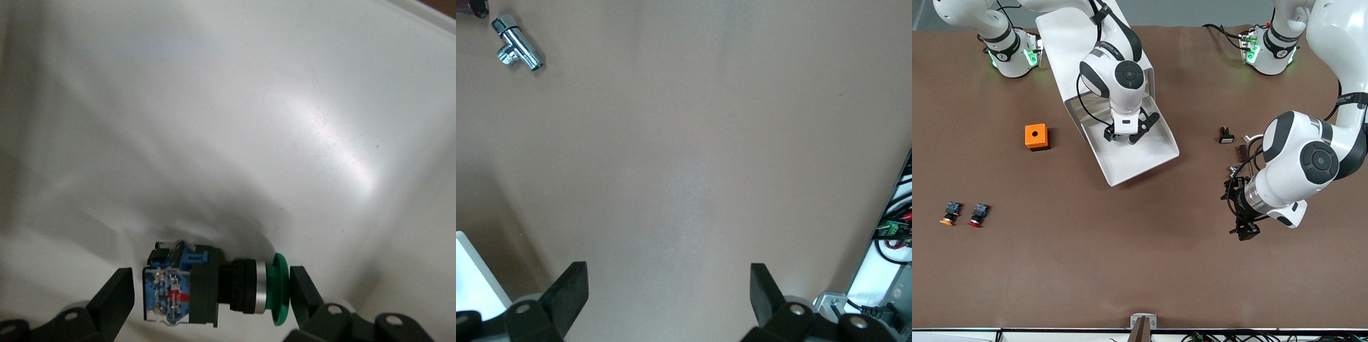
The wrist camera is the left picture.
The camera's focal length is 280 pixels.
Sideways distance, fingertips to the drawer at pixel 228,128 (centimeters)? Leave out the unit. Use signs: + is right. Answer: +1.0
